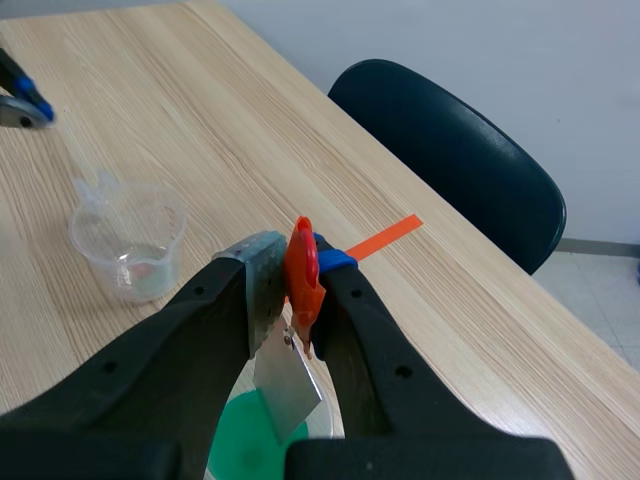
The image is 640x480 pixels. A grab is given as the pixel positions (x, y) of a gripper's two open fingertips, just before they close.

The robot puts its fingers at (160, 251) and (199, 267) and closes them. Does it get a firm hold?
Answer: Yes

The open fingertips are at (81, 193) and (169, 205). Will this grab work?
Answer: No

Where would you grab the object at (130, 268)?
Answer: [[114, 171], [137, 230]]

